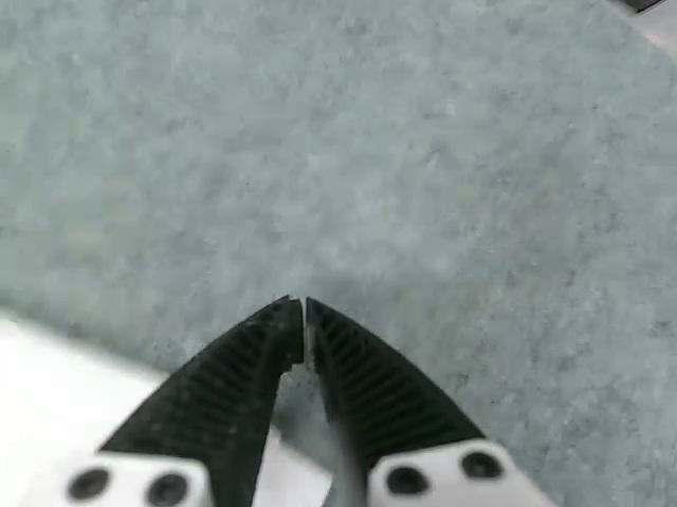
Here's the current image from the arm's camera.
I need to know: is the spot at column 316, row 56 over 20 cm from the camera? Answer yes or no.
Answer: no
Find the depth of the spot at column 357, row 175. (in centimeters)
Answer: ~15.7 cm
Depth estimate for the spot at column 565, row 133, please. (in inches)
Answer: ~7.1 in
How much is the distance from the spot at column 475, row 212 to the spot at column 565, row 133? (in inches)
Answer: ~1.9 in
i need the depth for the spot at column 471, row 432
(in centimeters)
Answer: ~8.6 cm
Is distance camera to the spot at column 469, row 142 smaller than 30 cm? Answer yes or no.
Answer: yes
